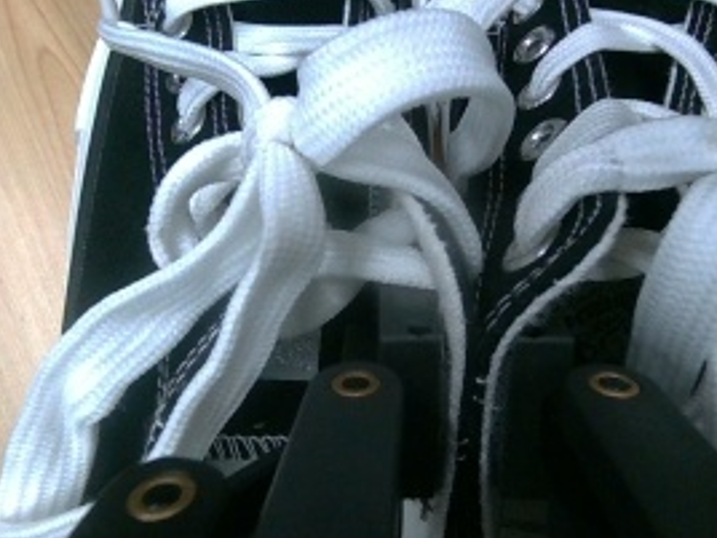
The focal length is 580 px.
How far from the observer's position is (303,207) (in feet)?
0.274

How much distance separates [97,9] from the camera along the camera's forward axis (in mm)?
264

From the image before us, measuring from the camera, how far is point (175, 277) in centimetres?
8.8

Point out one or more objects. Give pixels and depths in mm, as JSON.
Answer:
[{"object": "sneakers", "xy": [456, 215], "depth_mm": 92}]

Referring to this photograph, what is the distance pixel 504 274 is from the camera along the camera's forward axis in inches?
3.70

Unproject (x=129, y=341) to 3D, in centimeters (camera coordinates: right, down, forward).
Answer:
(-3.4, 1.1, 9.0)

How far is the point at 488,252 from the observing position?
0.101 meters

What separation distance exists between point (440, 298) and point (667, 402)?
3.6 centimetres

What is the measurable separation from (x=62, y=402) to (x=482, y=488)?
6.4 cm

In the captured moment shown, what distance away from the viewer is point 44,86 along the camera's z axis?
25.1 centimetres

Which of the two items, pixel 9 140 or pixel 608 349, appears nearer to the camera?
pixel 608 349

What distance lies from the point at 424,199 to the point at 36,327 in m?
0.183

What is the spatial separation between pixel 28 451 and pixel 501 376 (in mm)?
71

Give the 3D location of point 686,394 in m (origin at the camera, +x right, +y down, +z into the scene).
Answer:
(0.049, 0.019, 0.083)

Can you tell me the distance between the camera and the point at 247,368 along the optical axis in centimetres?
9.1

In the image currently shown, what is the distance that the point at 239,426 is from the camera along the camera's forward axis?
0.353 feet

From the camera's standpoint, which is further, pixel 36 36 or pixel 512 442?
pixel 36 36

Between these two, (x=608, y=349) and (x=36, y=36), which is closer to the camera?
(x=608, y=349)
